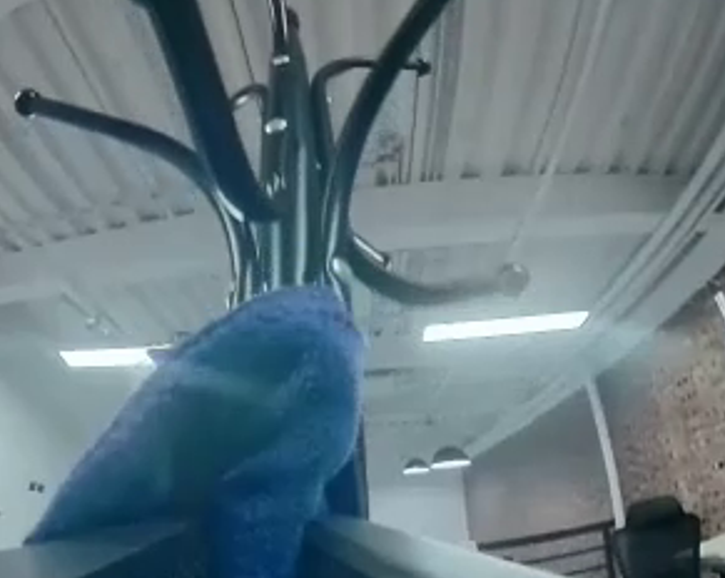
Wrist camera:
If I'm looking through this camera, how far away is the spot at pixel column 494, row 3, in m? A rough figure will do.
Roughly 1.46 m from the viewpoint.
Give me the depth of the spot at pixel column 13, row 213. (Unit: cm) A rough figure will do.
I'd estimate 185 cm.
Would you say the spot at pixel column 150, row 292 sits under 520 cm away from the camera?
Yes
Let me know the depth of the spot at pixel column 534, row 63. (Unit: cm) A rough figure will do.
Maybe 171 cm.
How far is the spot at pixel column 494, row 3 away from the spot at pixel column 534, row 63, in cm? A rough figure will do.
Close to 38 cm.
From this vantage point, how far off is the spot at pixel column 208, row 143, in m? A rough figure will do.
Somewhere near 0.11 m.
